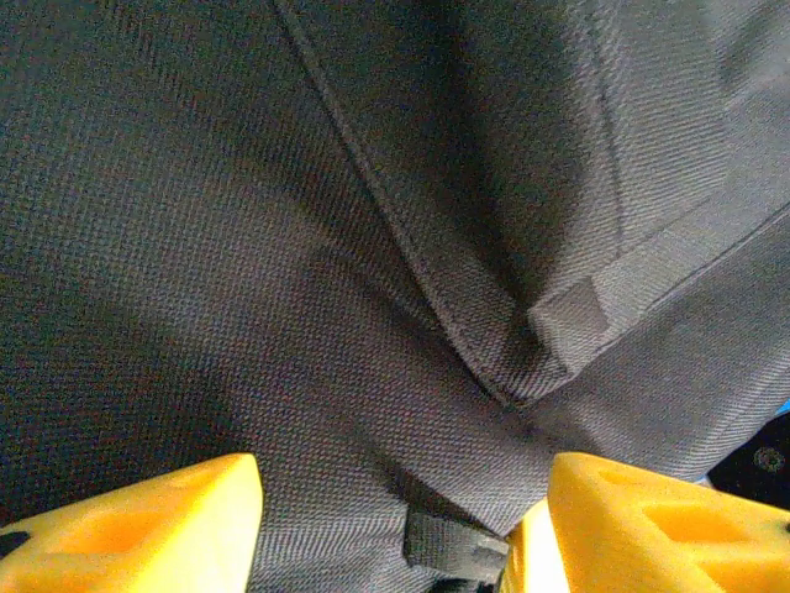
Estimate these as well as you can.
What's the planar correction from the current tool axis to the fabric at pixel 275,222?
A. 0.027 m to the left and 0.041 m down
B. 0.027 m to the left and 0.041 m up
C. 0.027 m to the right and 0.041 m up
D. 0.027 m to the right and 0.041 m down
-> B
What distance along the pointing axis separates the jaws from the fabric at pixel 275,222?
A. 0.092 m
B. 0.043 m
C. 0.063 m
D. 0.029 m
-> D
